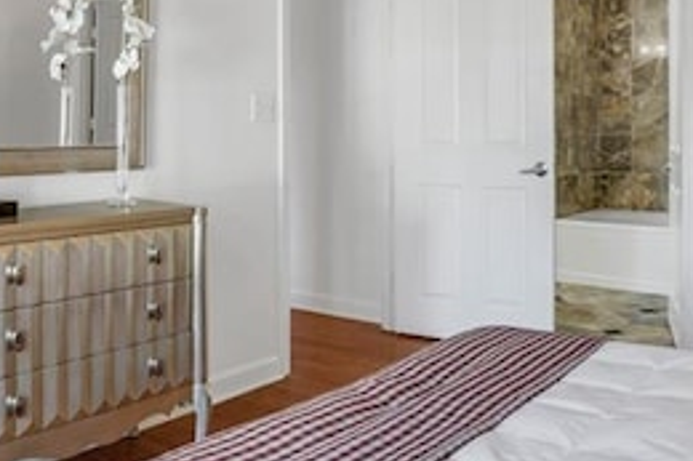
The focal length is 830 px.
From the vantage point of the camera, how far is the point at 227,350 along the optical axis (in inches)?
138

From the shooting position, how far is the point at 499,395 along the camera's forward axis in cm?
168

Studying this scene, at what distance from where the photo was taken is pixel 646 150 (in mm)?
6252

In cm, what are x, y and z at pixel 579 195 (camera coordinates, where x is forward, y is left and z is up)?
(625, -179, 28)

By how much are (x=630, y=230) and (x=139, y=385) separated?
3900 mm

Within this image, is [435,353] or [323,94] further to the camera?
[323,94]

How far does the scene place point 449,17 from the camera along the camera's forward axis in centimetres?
422

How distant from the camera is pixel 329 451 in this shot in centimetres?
137

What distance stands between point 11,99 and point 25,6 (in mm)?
309

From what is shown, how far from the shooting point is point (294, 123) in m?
4.98

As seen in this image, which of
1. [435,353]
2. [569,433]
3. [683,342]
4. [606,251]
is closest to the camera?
[569,433]

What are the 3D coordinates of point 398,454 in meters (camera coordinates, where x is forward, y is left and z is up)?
(1.38, -0.09, -0.35)

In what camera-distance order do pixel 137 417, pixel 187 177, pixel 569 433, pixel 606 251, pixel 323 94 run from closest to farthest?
pixel 569 433 → pixel 137 417 → pixel 187 177 → pixel 323 94 → pixel 606 251

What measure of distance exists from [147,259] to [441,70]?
86.7 inches

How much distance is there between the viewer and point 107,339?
8.35 feet

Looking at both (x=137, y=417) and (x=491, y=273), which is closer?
(x=137, y=417)

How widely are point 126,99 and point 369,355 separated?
183 cm

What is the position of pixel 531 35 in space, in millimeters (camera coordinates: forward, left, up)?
(3973, -921, 969)

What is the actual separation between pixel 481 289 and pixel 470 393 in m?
2.61

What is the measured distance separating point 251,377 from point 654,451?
2.41 meters

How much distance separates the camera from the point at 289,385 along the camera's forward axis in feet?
12.1

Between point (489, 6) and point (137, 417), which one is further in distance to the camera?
point (489, 6)

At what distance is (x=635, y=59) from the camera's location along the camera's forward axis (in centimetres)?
620
